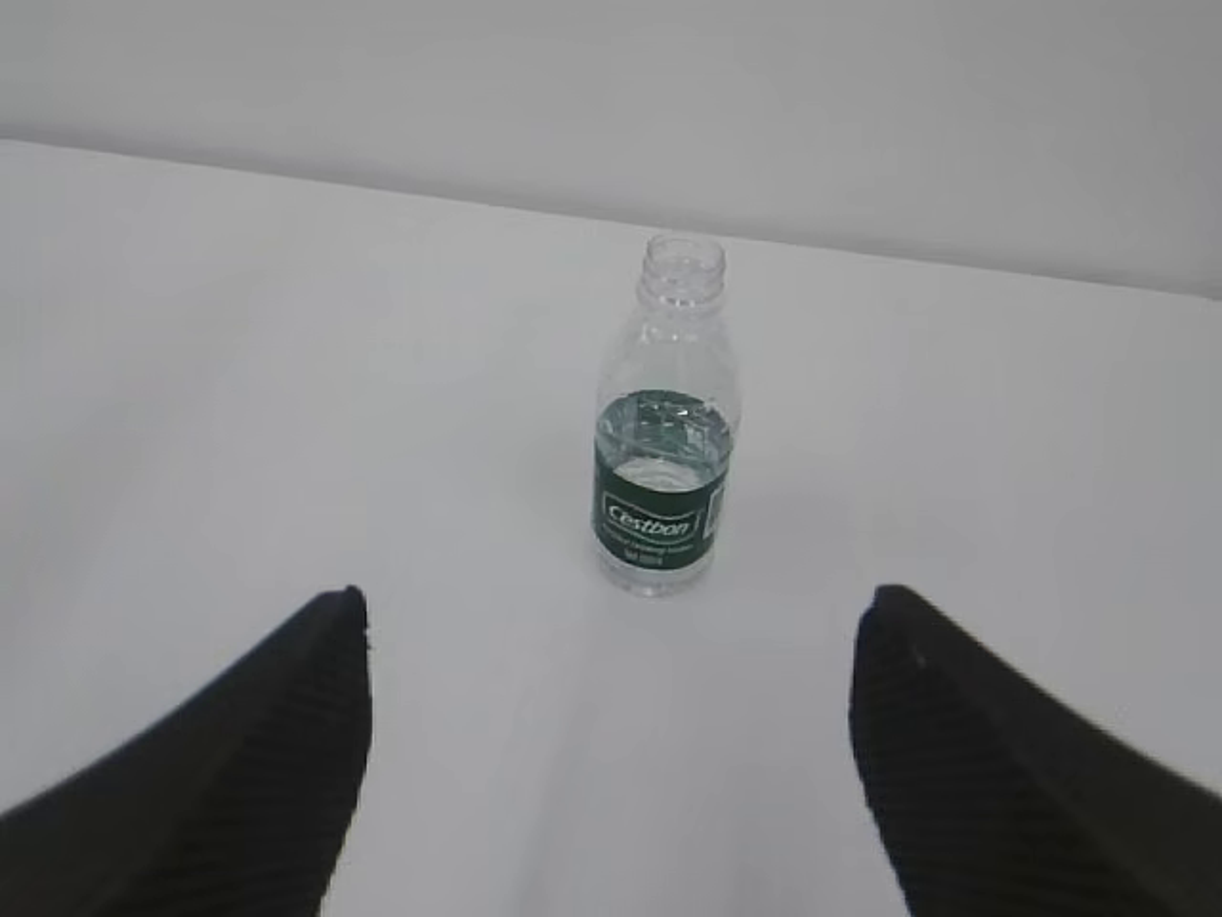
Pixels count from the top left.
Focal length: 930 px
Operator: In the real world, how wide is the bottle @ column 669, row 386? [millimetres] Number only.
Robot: 56
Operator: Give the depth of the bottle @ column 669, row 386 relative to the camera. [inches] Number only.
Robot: 13.9
